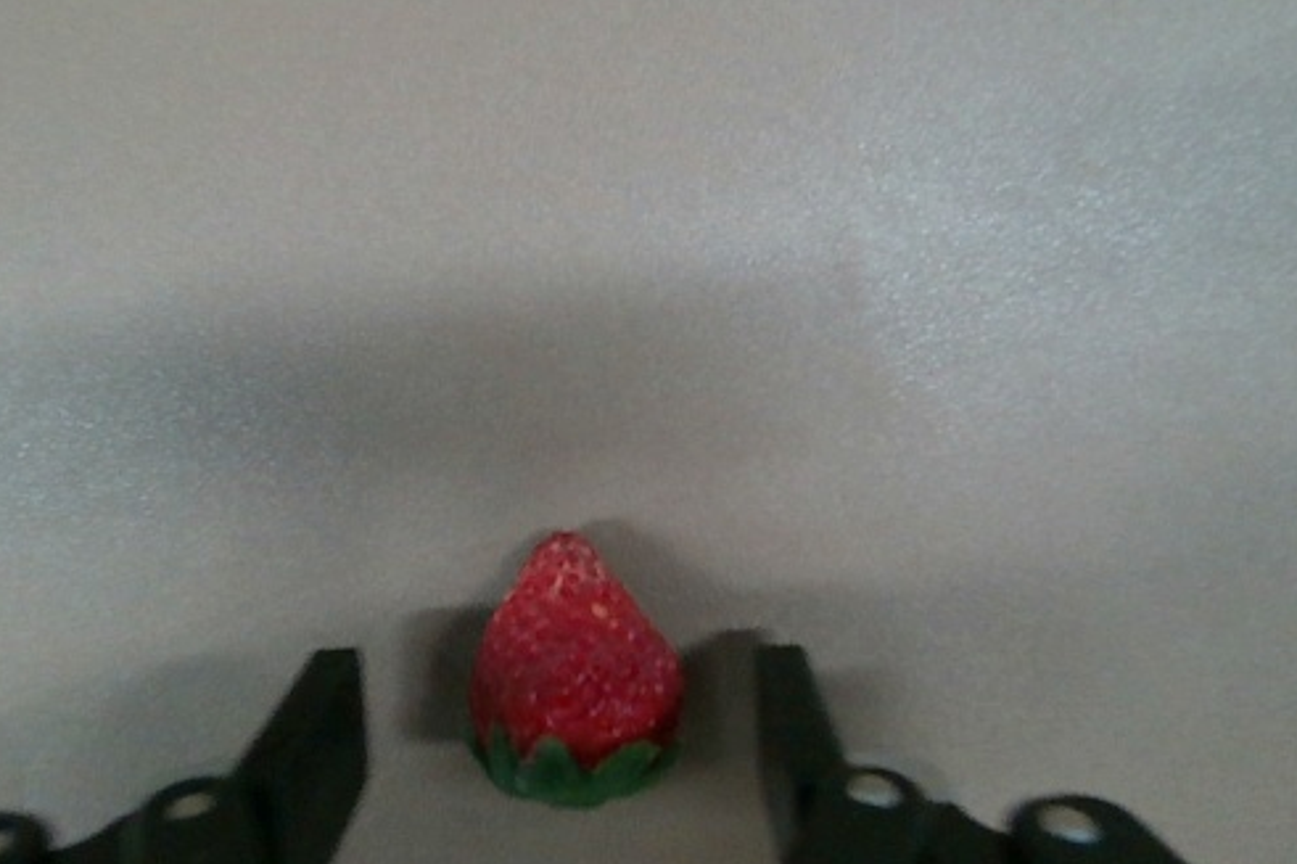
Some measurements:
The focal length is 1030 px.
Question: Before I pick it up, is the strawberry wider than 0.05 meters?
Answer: no

